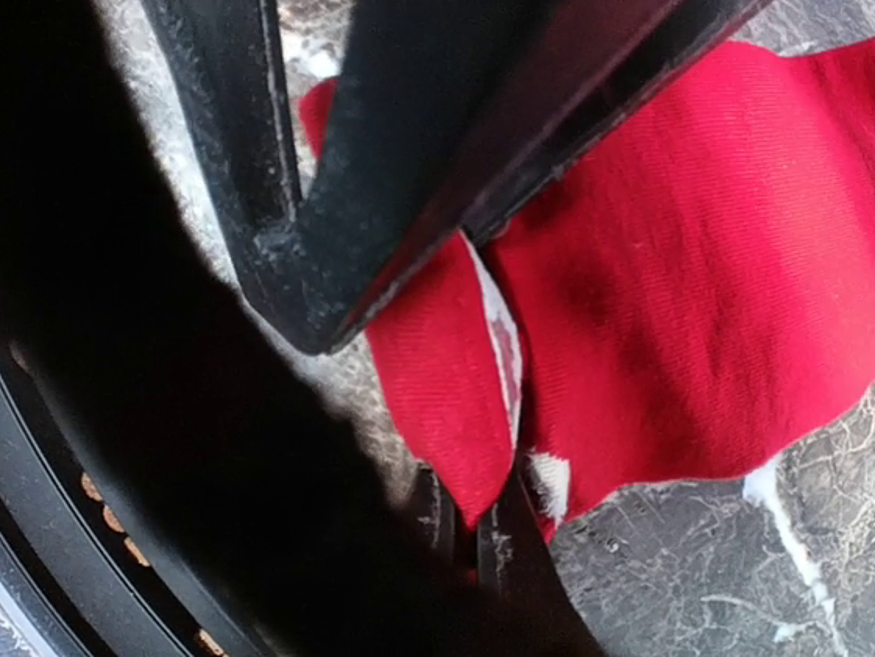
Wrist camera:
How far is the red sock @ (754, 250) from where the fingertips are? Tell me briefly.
68 millimeters in a straight line.

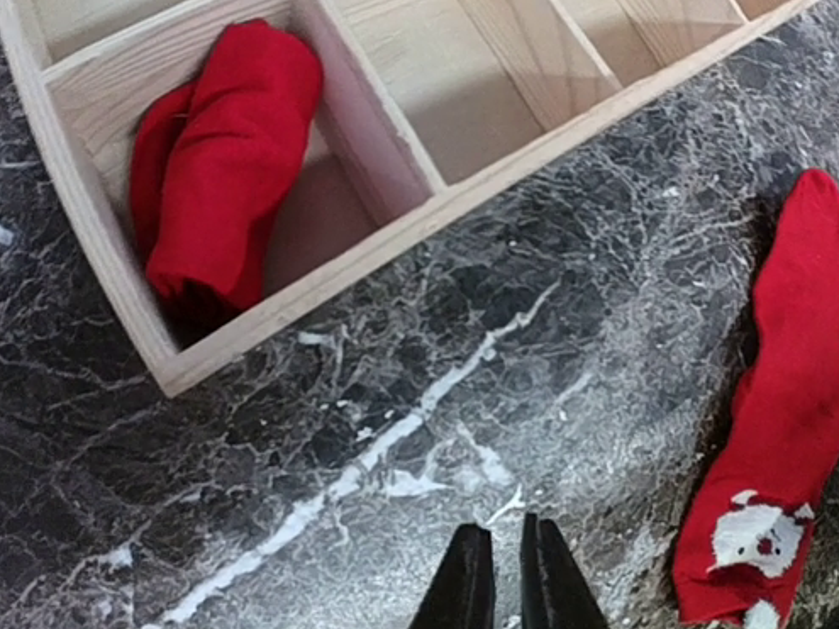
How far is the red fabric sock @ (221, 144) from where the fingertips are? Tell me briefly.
110 millimeters in a straight line.

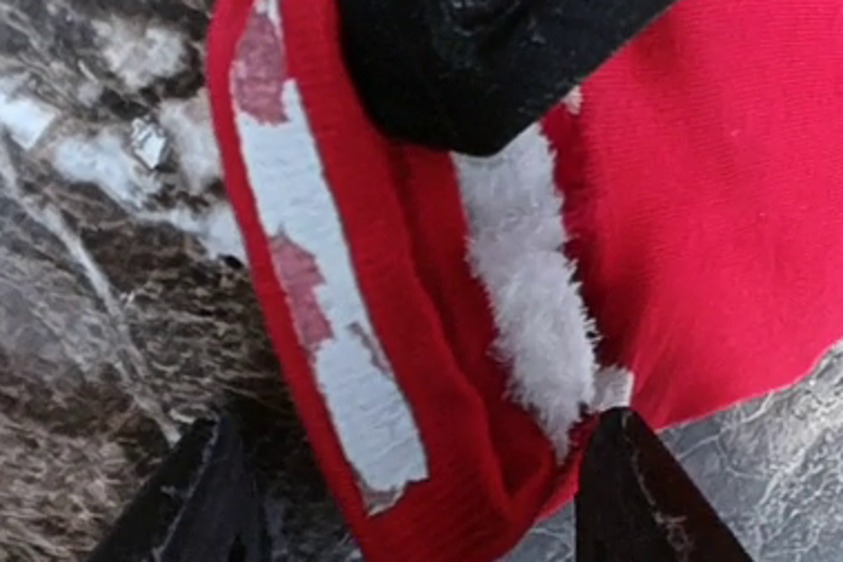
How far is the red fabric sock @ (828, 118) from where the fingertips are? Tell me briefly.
93 millimeters in a straight line.

